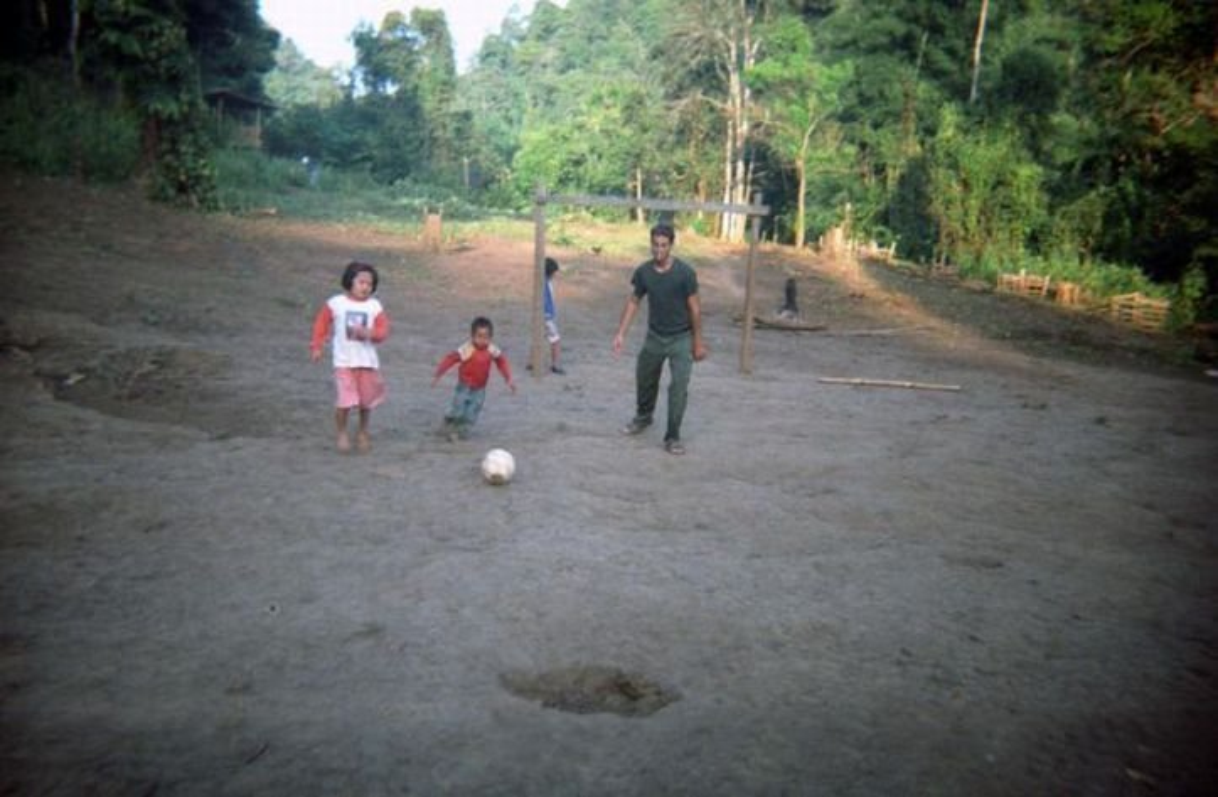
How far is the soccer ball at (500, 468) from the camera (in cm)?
589.8
